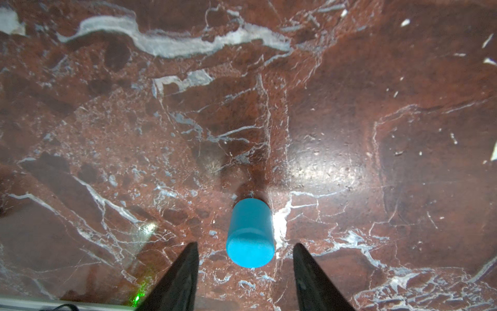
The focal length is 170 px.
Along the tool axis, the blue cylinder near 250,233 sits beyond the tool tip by 11 mm.
